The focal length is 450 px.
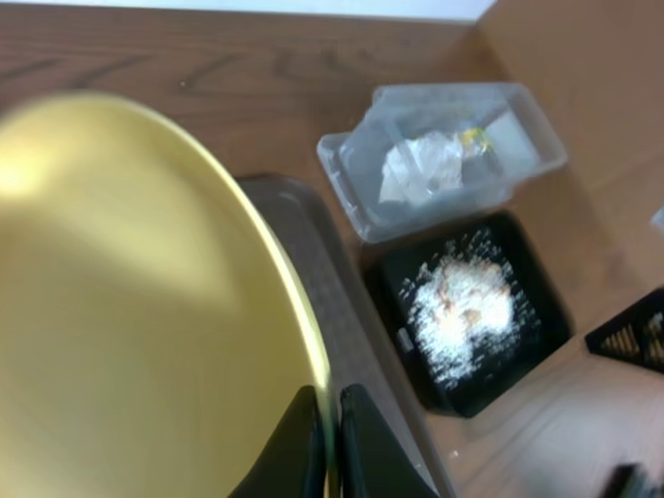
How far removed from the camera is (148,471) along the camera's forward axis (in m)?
0.125

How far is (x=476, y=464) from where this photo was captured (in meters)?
0.466

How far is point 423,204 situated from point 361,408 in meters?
0.505

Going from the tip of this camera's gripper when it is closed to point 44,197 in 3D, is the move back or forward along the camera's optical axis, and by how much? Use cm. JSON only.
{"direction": "forward", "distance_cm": 5.0}

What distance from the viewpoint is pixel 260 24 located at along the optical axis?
560 mm

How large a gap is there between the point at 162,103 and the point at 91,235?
34.3 cm

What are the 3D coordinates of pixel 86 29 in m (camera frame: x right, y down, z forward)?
(-0.237, -0.211, 0.425)

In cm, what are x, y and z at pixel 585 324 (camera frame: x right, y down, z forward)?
(38.2, 11.4, 67.9)

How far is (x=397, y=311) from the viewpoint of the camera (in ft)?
1.480

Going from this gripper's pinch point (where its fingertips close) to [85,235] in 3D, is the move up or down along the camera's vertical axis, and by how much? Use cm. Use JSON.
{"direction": "up", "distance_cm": 3.8}

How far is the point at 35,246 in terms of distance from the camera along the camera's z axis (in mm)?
147

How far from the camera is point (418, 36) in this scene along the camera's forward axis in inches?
29.76

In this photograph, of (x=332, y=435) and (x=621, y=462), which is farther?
(x=621, y=462)

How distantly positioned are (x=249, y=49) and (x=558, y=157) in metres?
0.437

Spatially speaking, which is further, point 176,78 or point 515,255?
point 515,255

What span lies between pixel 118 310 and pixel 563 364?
624mm

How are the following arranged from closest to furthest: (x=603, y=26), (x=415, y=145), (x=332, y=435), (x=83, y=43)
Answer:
(x=332, y=435) < (x=83, y=43) < (x=415, y=145) < (x=603, y=26)

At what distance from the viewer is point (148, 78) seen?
0.442 m

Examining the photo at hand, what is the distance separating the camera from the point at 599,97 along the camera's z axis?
77.7 centimetres

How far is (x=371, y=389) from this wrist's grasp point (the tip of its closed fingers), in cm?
35.4

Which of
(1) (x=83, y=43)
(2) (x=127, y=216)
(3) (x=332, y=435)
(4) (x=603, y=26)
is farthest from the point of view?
(4) (x=603, y=26)

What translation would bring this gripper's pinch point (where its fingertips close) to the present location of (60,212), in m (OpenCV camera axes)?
(-0.086, -0.046, 0.049)

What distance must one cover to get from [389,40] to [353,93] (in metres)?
0.166

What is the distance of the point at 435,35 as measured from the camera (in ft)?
2.583

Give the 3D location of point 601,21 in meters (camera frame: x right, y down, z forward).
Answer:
(0.447, -0.378, 0.748)

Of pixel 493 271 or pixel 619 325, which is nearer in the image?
pixel 619 325
